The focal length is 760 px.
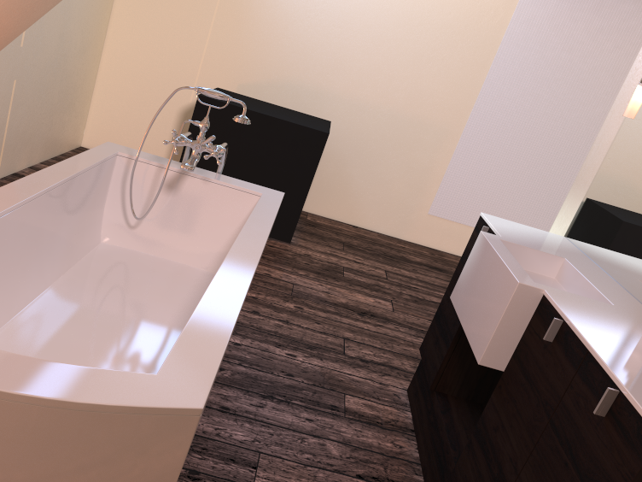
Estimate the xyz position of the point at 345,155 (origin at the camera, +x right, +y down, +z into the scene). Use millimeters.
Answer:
(191, -674, 6073)

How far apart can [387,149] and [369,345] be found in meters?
2.63

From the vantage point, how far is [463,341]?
2.84m

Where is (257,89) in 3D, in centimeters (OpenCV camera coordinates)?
(-49, -116, 596)

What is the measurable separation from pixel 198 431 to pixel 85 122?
412cm

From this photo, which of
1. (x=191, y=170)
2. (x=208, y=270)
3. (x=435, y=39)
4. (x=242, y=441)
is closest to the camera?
(x=242, y=441)

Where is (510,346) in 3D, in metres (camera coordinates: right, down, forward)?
(0.55, 0.30, 2.17)

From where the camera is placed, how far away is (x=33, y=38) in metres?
4.51

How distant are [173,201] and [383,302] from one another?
1721 millimetres

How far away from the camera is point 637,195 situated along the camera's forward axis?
2.63 metres

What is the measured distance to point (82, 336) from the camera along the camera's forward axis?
89.8 inches

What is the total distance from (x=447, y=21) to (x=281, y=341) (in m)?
3.32

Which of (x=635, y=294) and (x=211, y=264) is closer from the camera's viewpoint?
(x=635, y=294)

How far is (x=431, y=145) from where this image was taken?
238 inches

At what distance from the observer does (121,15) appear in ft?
19.2

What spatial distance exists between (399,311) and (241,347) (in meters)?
1.40

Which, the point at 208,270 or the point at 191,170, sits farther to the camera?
the point at 208,270

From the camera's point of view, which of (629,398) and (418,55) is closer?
(629,398)

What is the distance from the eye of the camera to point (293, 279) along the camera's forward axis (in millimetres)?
4393

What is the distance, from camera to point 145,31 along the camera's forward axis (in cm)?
587

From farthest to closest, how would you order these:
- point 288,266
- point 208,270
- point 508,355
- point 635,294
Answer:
point 288,266
point 208,270
point 635,294
point 508,355

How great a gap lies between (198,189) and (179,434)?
1.94 m

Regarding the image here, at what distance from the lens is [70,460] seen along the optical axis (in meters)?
1.31
